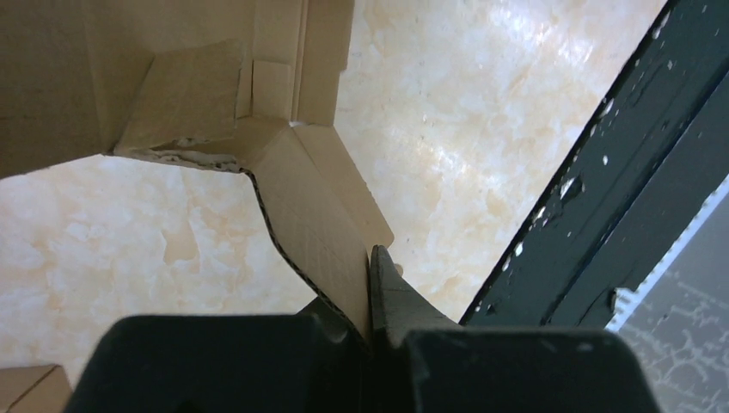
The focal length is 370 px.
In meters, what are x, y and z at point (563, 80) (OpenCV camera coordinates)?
(0.142, -0.093, 0.272)

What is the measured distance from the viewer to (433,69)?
0.876 ft

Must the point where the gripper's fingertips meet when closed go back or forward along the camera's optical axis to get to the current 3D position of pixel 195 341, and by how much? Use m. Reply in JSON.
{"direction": "back", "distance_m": 0.117}

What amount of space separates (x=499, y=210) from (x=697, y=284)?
0.623 ft

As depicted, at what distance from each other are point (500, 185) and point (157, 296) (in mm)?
299

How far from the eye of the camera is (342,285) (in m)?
0.093

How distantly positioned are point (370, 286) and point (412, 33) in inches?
8.38

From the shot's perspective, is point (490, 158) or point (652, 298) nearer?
point (490, 158)

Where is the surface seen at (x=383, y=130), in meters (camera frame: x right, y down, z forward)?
(0.010, -0.057, 0.279)

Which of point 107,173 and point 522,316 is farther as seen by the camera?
point 522,316

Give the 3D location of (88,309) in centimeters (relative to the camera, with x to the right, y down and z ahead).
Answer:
(-24.2, 8.8, 31.4)

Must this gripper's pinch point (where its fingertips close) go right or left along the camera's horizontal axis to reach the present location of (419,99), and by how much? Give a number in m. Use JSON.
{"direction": "right", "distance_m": 0.036}

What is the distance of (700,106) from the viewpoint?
0.277m

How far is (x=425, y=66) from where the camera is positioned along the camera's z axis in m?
0.266

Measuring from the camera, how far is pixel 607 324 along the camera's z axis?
0.327 metres

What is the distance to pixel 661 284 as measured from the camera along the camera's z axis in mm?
316

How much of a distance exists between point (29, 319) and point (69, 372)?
0.059 m

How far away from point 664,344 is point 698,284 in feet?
0.206

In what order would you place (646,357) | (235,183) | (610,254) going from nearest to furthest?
1. (235,183)
2. (610,254)
3. (646,357)

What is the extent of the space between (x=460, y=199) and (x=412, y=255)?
2.38 inches

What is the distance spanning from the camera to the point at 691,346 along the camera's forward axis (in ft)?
1.099

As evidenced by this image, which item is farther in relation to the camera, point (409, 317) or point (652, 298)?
point (652, 298)

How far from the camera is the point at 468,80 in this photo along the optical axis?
270mm

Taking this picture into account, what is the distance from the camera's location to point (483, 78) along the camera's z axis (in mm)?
270

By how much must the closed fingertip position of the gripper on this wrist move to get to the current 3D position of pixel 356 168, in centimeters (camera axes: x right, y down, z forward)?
(-1.1, -4.9, 13.7)

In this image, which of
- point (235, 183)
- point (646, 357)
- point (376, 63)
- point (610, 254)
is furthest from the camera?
point (646, 357)

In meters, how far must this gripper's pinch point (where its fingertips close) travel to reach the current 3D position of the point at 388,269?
0.032
